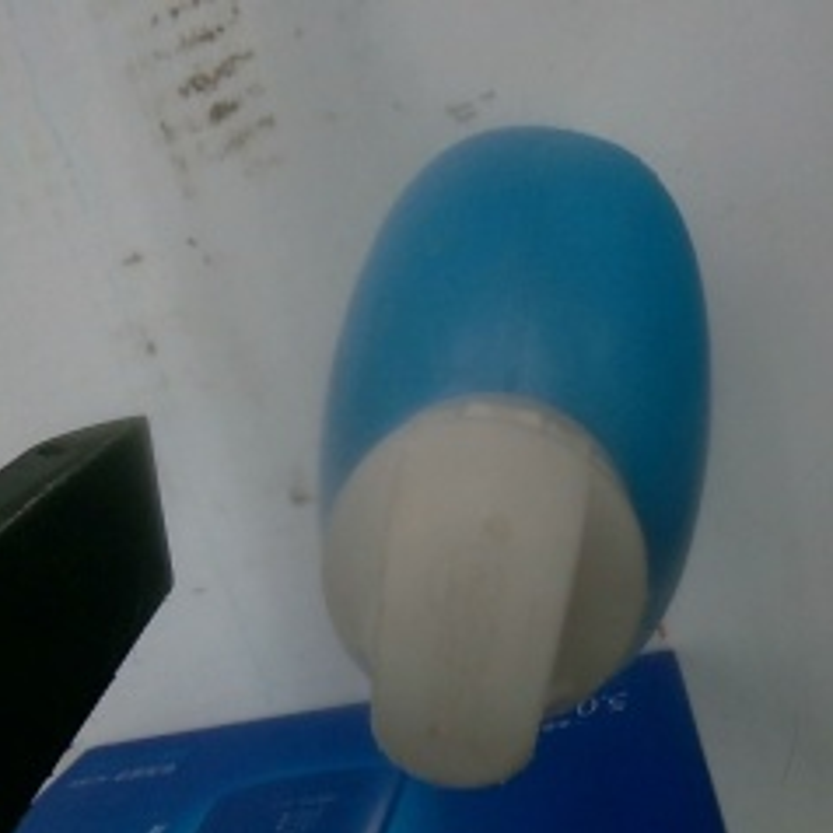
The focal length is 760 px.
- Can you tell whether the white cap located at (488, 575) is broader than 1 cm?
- yes
